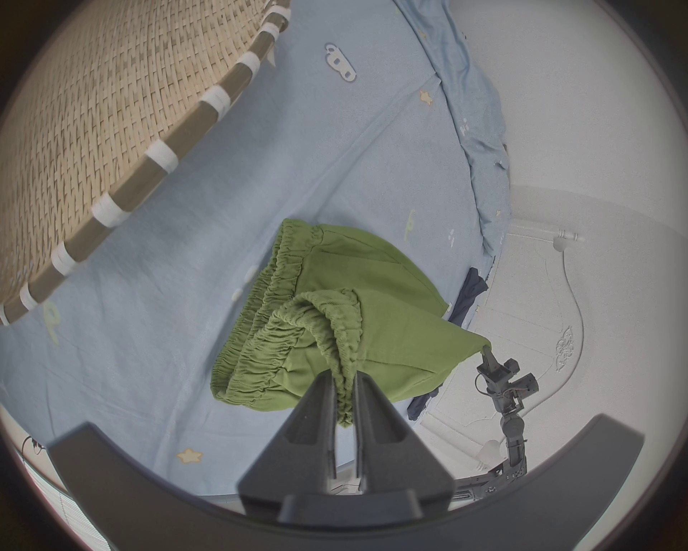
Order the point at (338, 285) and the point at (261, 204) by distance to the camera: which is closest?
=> The point at (261, 204)
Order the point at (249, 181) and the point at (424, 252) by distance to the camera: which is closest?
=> The point at (249, 181)
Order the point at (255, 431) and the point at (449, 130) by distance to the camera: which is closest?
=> The point at (255, 431)
